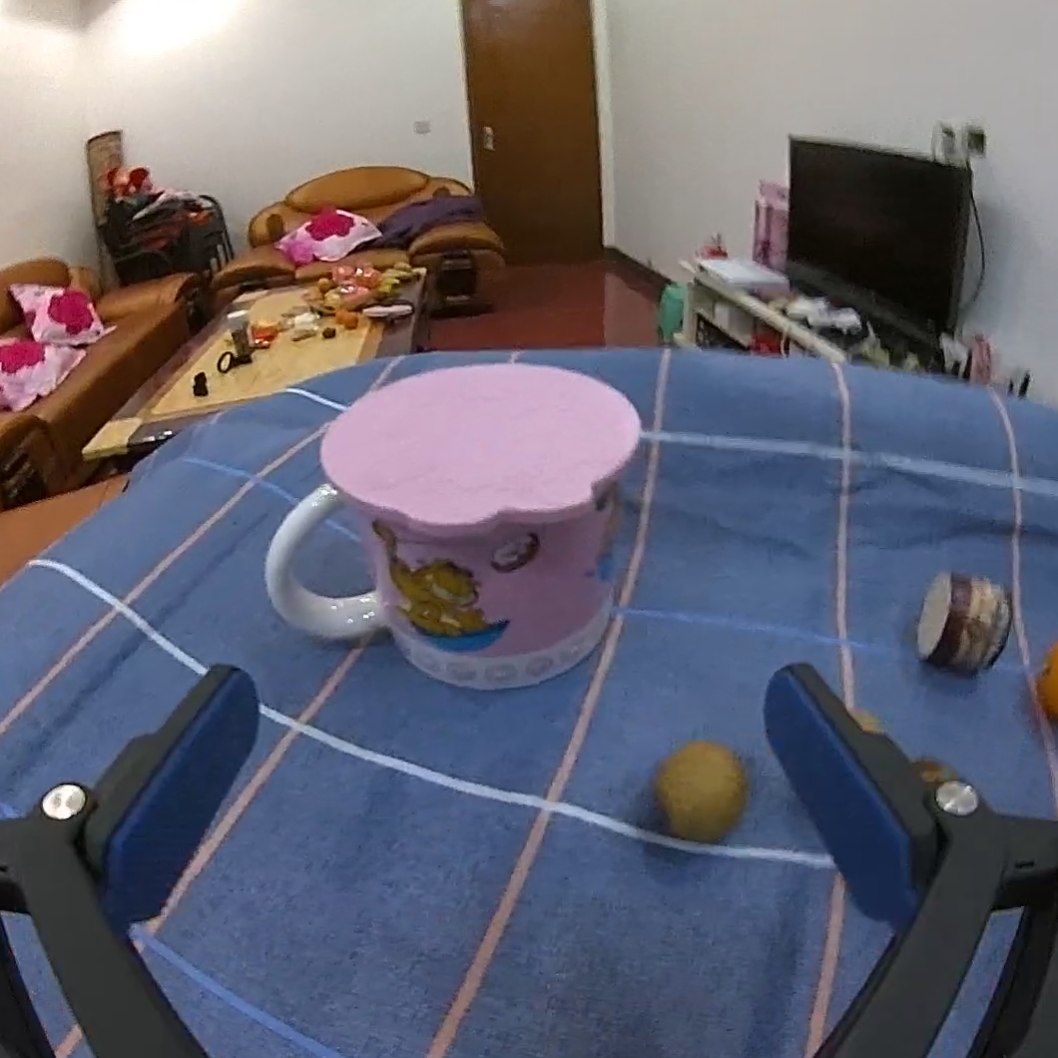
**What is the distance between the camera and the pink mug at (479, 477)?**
0.169 m or so.

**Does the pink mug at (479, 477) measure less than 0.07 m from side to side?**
No.

